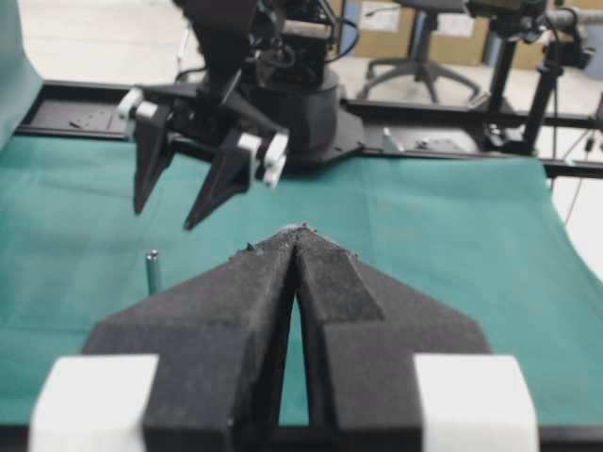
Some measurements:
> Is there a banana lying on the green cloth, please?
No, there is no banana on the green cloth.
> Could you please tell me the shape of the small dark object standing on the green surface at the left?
It is a small upright cylinder.
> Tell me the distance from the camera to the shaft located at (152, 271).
45.9 cm
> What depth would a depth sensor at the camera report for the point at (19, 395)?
43.6 cm
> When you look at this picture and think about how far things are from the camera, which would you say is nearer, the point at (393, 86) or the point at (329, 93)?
the point at (329, 93)
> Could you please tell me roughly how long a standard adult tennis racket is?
A standard adult tennis racket is about 27 inches, or roughly 69 centimetres, long.
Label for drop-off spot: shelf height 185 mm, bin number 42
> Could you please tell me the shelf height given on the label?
185 mm
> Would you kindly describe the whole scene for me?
A green cloth covers a work surface, with a small upright object standing on it and the dark jaws of a gripper in the foreground. Behind it, a black robot arm with a dark multi-fingered gripper is mounted at the far edge of the surface. An office chair base and some cardboard boxes can be seen in the background.
